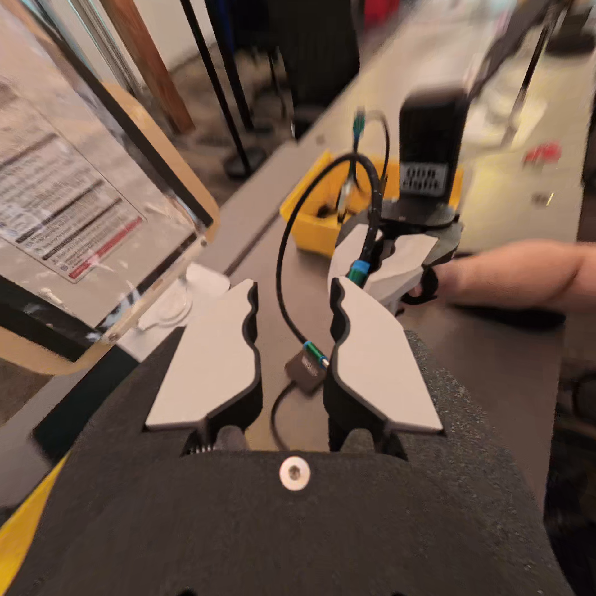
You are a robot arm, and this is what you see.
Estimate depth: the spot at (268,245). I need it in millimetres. Looks like 589 mm.
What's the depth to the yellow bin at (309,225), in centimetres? Its depth is about 48.1 cm.
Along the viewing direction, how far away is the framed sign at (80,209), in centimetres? Depth: 31.2 cm.
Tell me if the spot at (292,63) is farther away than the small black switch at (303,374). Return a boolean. true
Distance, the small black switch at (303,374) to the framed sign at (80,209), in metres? About 0.376 m.
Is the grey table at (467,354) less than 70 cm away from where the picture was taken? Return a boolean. true
